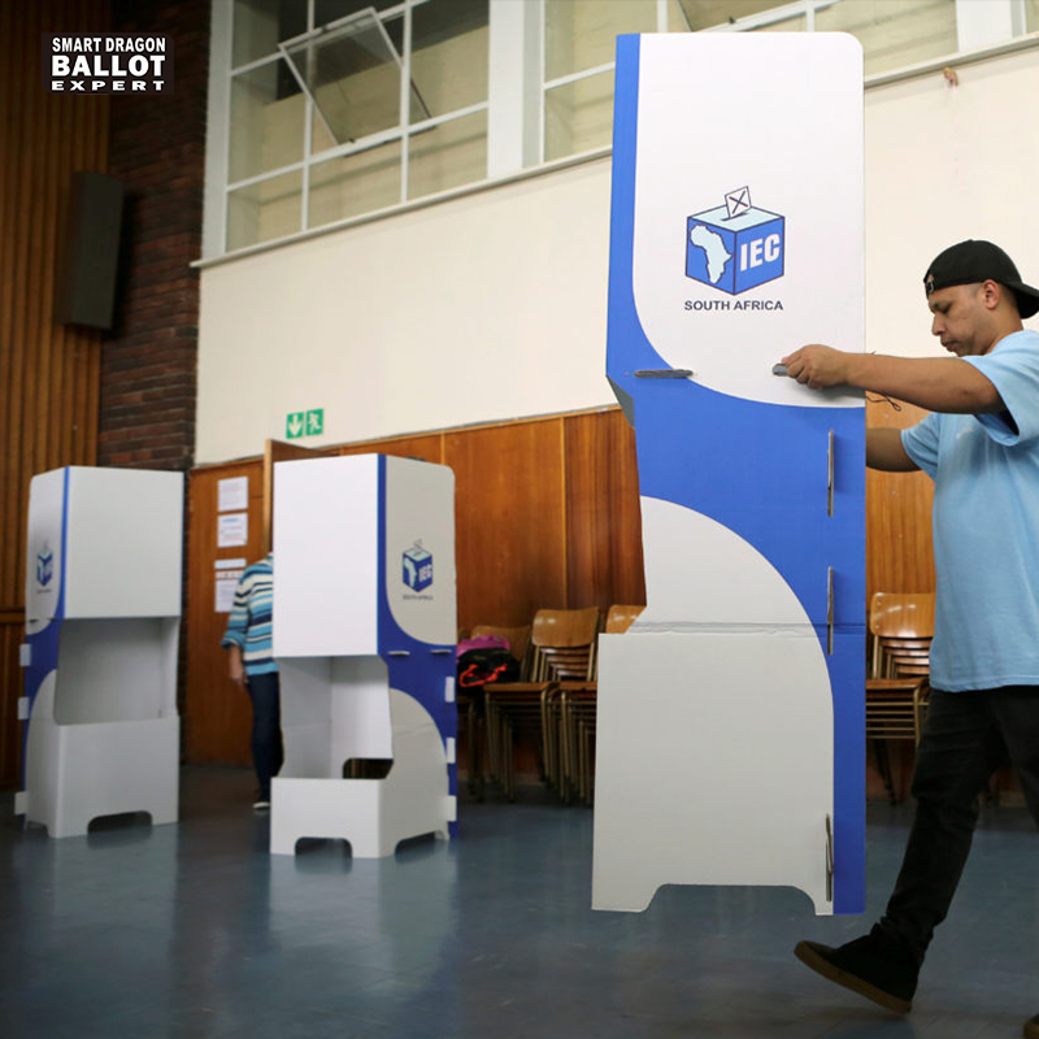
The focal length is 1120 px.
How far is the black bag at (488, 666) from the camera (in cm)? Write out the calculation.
Endpoints: (456, 672), (520, 663)
Real size ≈ 32.9 cm
Size in pixels = √((520 − 456)² + (672 − 663)²) = 65 px
Distance from the camera = focal length × real size / size in pixels = 1120 × 32.9 / 65 = 566.9 cm
